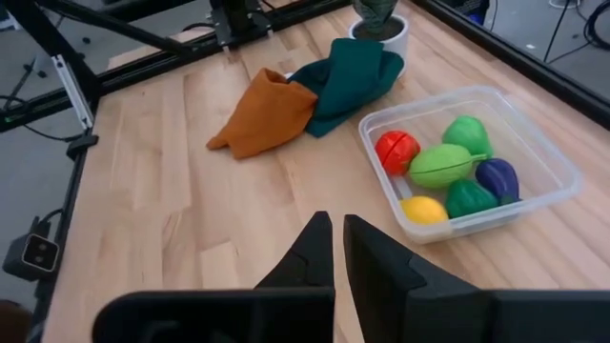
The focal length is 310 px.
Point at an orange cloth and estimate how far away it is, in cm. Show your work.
Position in the image: (276, 105)
Endpoints: (237, 104), (288, 140)
Size in pixels = √((288 - 237)² + (140 - 104)²) = 62 px
True size ≈ 9.5 cm
Depth = focal length · true size / size in pixels = 310 · 9.5 / 62 = 47.5 cm
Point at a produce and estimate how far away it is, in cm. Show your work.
Position in the image: (441, 165)
Endpoints: (413, 180), (467, 151)
Size in pixels = √((467 - 413)² + (180 - 151)²) = 61 px
True size ≈ 6.8 cm
Depth = focal length · true size / size in pixels = 310 · 6.8 / 61 = 34.6 cm
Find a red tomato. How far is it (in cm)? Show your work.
Position in the image: (396, 147)
Endpoints: (381, 136), (408, 163)
Size in pixels = √((408 - 381)² + (163 - 136)²) = 38 px
True size ≈ 4.5 cm
Depth = focal length · true size / size in pixels = 310 · 4.5 / 38 = 36.7 cm
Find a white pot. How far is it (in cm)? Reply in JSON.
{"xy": [395, 44], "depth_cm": 47.2}
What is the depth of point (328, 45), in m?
0.644
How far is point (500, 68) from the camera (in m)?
0.494
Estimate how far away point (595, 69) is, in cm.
155.9
